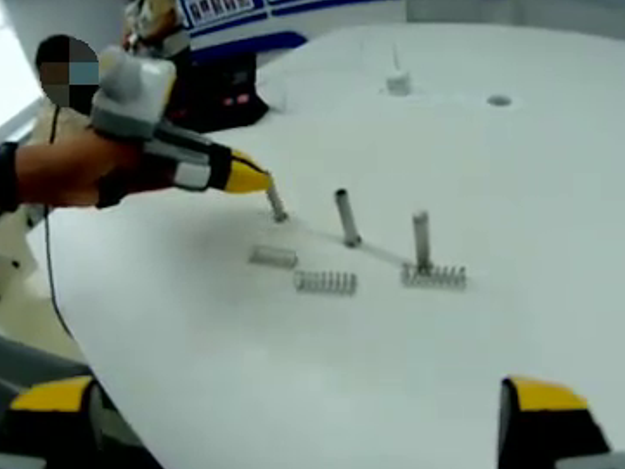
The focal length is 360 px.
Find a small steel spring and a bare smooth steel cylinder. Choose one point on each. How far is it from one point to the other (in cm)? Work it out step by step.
Small steel spring: pixel (336, 282), depth ≈ 30.2 cm
Bare smooth steel cylinder: pixel (352, 236), depth ≈ 32.6 cm
Offset in the image plane ≈ 4.1 cm
Depth offset = 32.6 − 30.2 = 2.4 cm
Distance = √(offset in the image plane² + depth offset²) = √(4.1² + 2.4²) = 4.8 cm
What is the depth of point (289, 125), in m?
0.591
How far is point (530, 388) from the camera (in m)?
0.085
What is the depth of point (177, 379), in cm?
26.3
